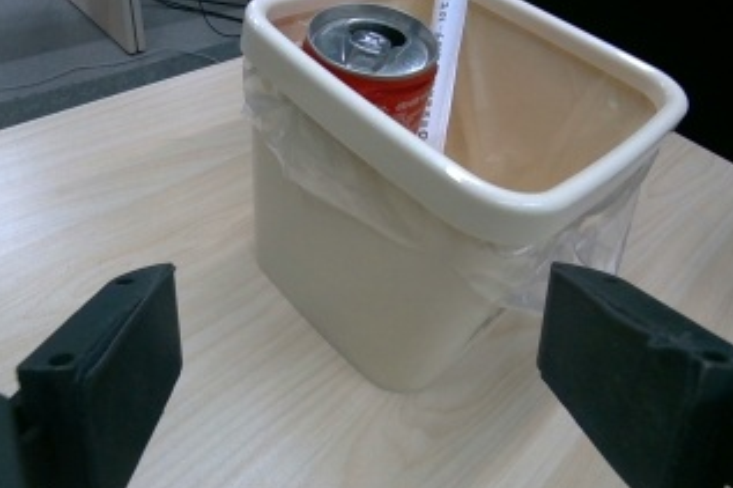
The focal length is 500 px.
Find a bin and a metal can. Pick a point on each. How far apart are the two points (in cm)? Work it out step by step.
Bin: at (415, 237), depth ≈ 18.7 cm
Metal can: at (368, 42), depth ≈ 20.3 cm
Offset in the image plane ≈ 8.1 cm
Depth offset = 20.3 - 18.7 = 1.6 cm
Straight-line distance = sqrt(offset in the image plane^2 + depth offset^2) = sqrt(8.1^2 + 1.6^2) = 8.3 cm
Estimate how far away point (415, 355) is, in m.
0.244
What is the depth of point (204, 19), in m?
1.853
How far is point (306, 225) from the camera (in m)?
0.244
